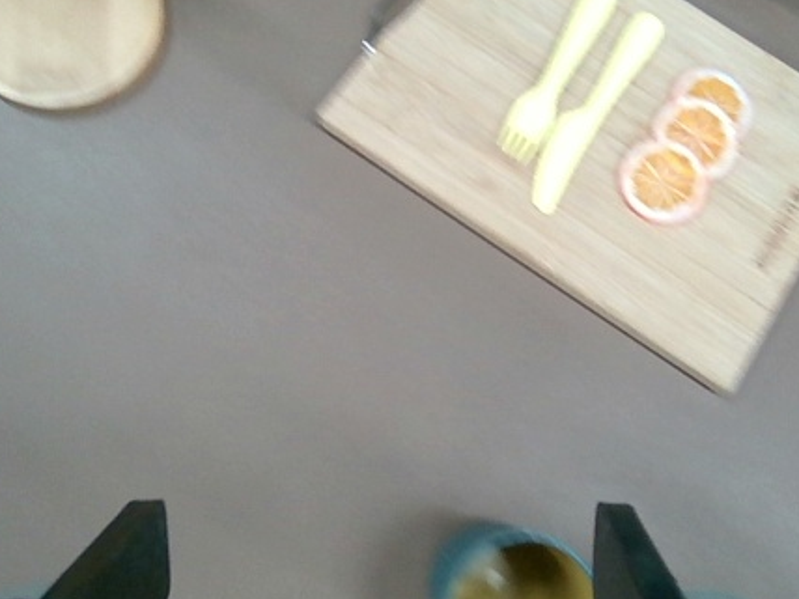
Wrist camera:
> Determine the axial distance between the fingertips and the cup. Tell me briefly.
25.3 cm more.
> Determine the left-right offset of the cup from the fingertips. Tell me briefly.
6.2 cm right, roughly.
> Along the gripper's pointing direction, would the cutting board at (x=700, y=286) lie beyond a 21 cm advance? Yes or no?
yes
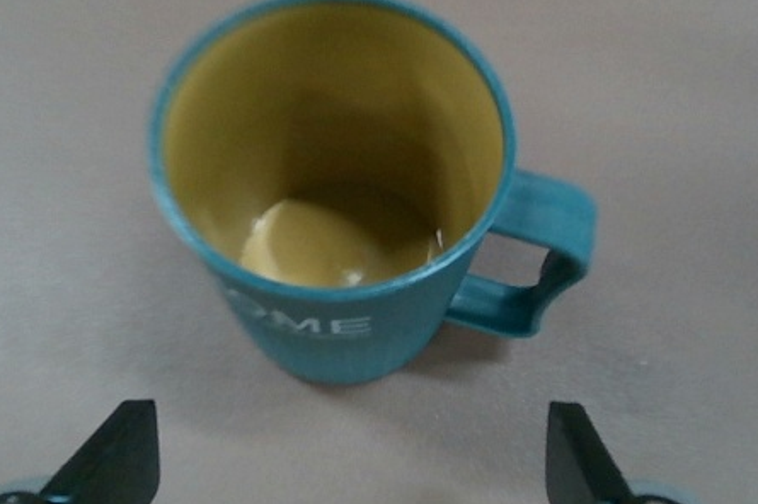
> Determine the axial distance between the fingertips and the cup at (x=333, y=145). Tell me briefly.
5.7 cm more.
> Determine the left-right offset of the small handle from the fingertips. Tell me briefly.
4.9 cm right, roughly.
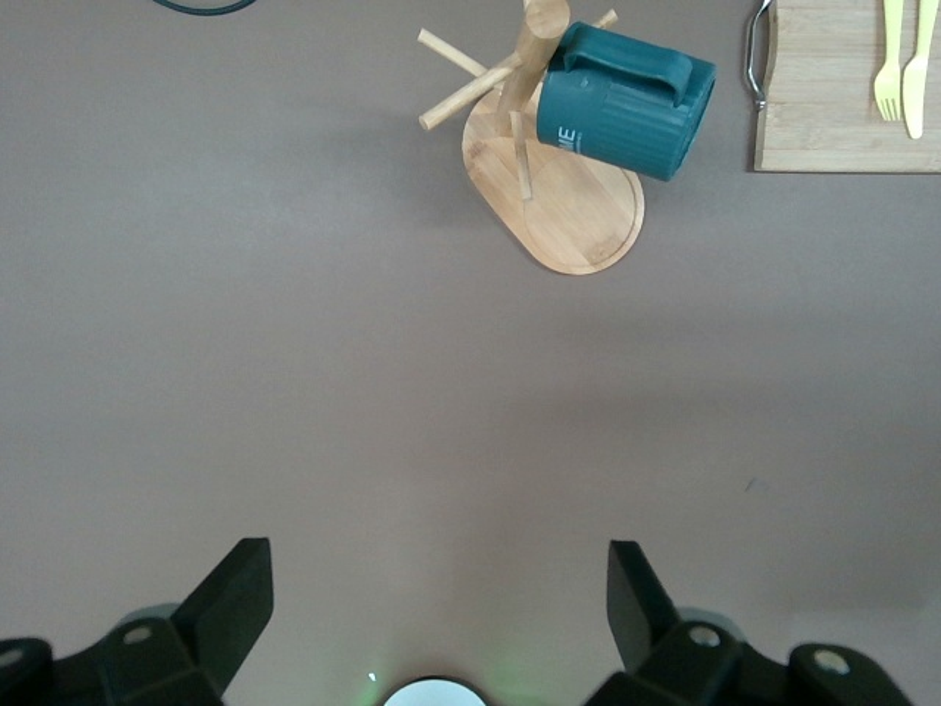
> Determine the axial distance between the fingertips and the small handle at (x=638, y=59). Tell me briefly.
19.0 cm more.
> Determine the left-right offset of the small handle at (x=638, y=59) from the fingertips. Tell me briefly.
10.7 cm right, roughly.
